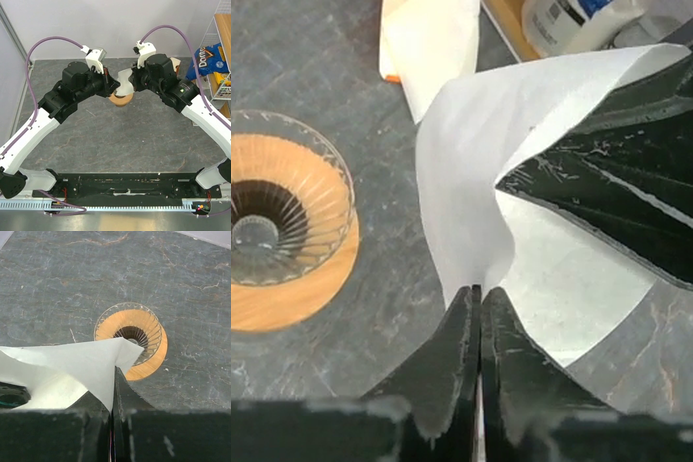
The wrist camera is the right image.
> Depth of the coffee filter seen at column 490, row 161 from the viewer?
Roughly 15.9 centimeters
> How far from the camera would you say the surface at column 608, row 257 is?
Roughly 18.2 centimeters
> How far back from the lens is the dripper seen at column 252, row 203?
Roughly 34.8 centimeters
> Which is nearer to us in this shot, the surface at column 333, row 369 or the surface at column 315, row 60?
The surface at column 333, row 369
